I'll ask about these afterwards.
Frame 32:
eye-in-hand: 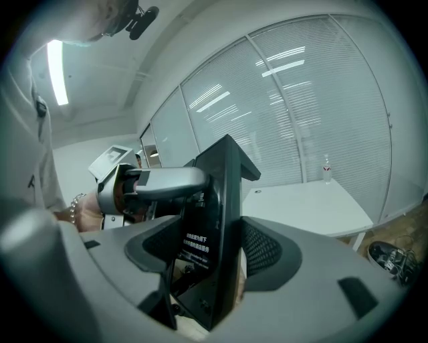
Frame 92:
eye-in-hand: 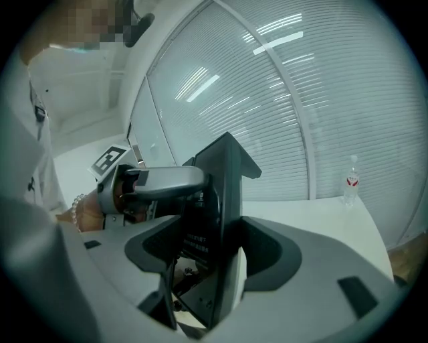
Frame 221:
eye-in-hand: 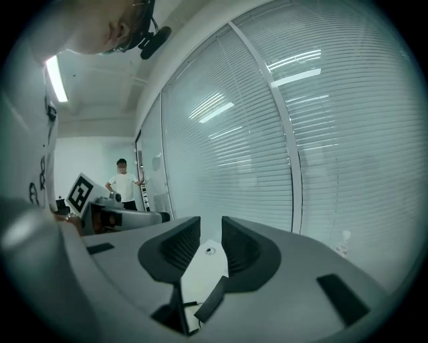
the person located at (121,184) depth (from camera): 175.8 cm
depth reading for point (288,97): 31.8 cm
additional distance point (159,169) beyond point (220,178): 60.9 cm
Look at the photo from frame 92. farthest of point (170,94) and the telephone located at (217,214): point (170,94)
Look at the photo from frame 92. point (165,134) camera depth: 102.0 cm
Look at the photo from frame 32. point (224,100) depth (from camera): 98.5 cm
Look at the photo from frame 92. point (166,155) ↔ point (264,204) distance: 112.5 cm
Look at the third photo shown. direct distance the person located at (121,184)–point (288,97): 282.9 cm
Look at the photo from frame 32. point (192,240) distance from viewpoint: 10.4 cm
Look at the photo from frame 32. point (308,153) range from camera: 69.5 cm
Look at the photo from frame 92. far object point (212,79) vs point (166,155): point (166,155)
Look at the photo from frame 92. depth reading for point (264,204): 59.0 cm
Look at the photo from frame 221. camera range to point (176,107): 85.4 cm
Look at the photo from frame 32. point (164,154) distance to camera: 190.0 cm
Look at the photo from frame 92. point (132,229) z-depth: 6.1 cm
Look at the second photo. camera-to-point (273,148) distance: 49.4 cm
